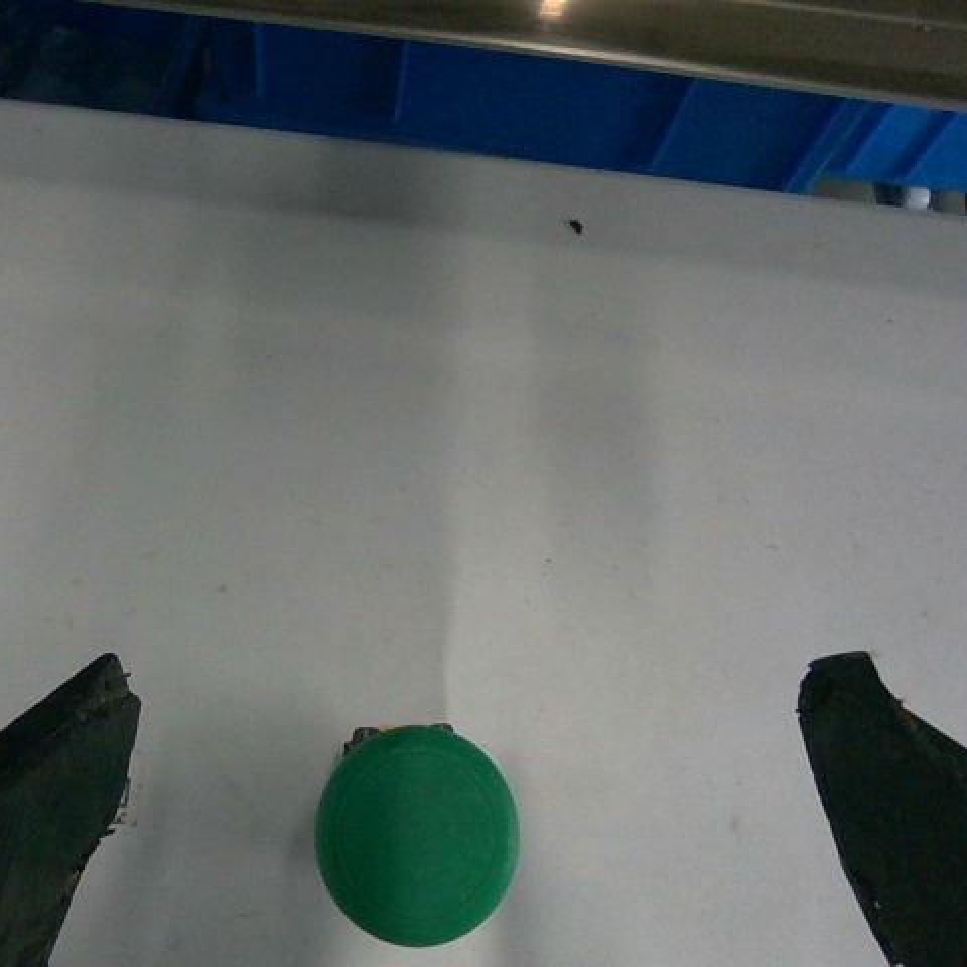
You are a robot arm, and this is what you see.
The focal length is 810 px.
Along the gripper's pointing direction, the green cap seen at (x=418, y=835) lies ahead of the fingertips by 1.8 centimeters.
